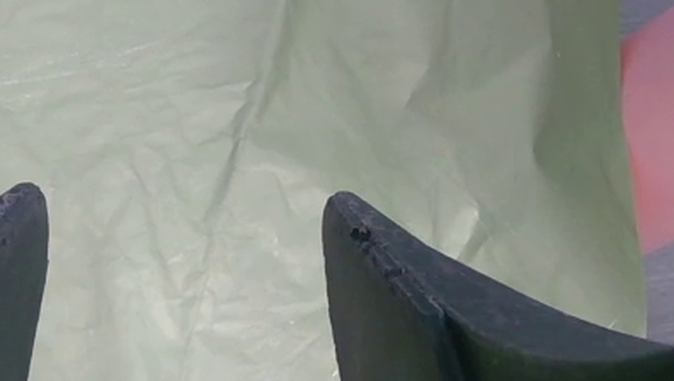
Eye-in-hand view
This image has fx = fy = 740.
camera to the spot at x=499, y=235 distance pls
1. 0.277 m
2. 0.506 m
2.
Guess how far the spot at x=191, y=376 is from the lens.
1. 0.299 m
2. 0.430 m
2.
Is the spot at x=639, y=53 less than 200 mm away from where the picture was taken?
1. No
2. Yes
1.
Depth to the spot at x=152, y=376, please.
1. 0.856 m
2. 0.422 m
2.
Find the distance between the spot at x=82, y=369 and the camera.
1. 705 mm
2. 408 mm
2.
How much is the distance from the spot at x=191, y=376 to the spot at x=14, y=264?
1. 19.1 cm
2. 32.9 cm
2.
